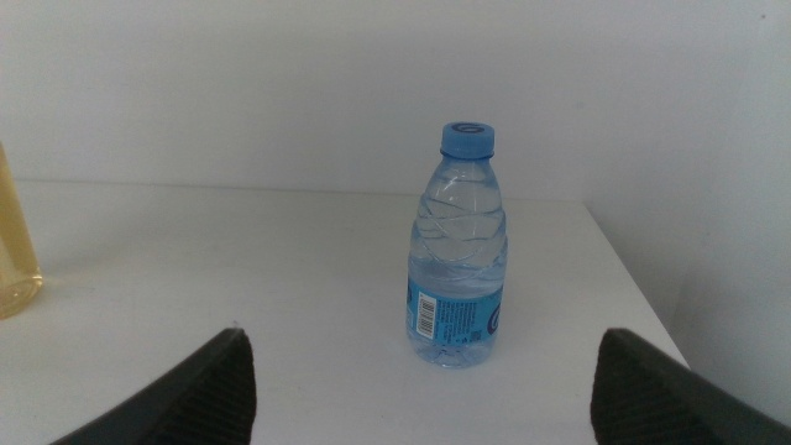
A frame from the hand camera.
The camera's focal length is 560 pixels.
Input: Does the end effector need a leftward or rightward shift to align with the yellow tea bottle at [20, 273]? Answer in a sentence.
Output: Aligning the TCP with the yellow tea bottle at [20, 273] requires a shift to the left.
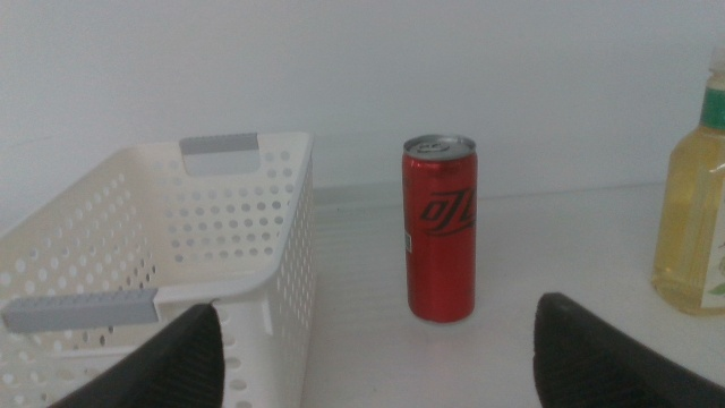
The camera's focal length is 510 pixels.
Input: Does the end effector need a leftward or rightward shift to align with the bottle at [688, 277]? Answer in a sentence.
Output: Aligning the TCP with the bottle at [688, 277] requires a shift to the right.
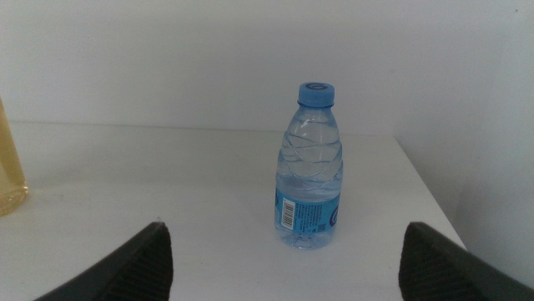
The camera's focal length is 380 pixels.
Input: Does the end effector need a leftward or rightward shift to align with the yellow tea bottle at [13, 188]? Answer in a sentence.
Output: Aligning the TCP with the yellow tea bottle at [13, 188] requires a shift to the left.
